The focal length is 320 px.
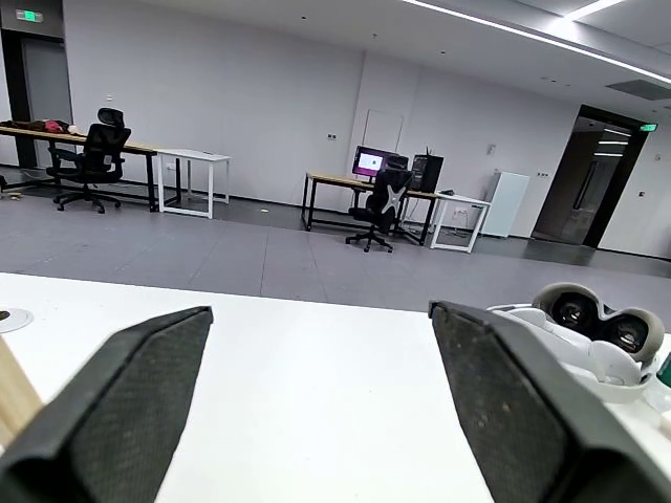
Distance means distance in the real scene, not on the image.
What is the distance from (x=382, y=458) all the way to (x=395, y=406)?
6.1 centimetres

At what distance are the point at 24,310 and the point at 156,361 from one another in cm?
40.5

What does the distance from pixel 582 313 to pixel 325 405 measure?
15.37 inches

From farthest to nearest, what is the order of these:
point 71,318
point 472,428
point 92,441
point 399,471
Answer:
point 71,318
point 399,471
point 472,428
point 92,441

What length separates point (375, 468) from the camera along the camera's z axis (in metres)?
0.239

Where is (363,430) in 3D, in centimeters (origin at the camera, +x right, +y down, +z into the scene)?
(2.8, 12.7, 26.8)

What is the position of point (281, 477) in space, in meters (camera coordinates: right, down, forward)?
(-0.033, 0.137, 0.221)

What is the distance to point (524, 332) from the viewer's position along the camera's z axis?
0.221ft

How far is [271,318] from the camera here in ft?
1.330

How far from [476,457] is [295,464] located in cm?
19.0

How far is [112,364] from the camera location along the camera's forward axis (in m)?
0.060

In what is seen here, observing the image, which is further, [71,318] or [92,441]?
[71,318]

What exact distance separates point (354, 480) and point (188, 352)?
0.197 meters

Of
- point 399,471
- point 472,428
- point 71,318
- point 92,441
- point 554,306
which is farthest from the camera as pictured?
point 554,306

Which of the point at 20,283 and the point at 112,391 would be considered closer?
the point at 112,391

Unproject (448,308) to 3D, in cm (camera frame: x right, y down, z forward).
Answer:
(3.3, 0.8, 8.9)

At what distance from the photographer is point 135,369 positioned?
2.48 inches

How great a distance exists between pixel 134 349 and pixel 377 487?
0.222m

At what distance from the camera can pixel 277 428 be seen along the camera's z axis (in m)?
0.257

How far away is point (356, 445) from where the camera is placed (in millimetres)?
253

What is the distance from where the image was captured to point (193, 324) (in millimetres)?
88

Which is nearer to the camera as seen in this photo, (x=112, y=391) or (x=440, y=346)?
(x=112, y=391)

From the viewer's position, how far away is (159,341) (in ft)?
0.234
